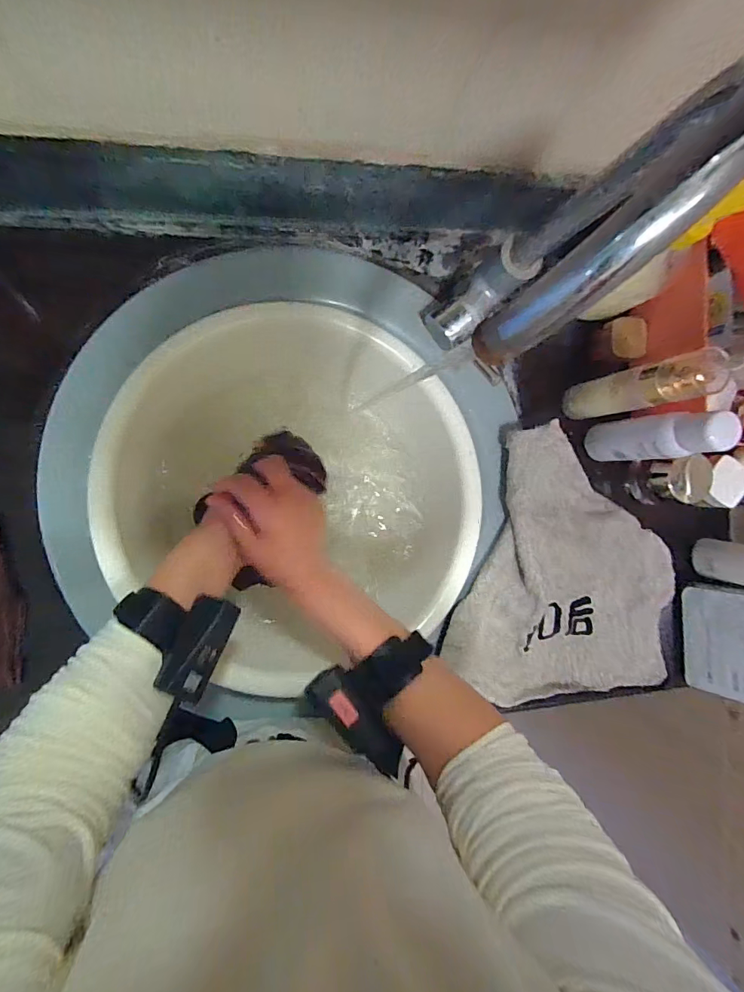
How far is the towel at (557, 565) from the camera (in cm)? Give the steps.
Endpoints: (556, 420), (556, 697)
True span ≈ 31.4 cm
Span in the image = 697 - 420 = 277 px
Focal length ≈ 430 px
Distance = focal length × true span / span in the image = 430 × 31.4 / 277 = 48.7 cm
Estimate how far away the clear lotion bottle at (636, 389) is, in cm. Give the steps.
Endpoints: (562, 412), (730, 366)
True span ≈ 17.7 cm
Span in the image = √((730 - 562)² + (412 - 366)²) = 174 px
Distance = focal length × true span / span in the image = 430 × 17.7 / 174 = 43.7 cm
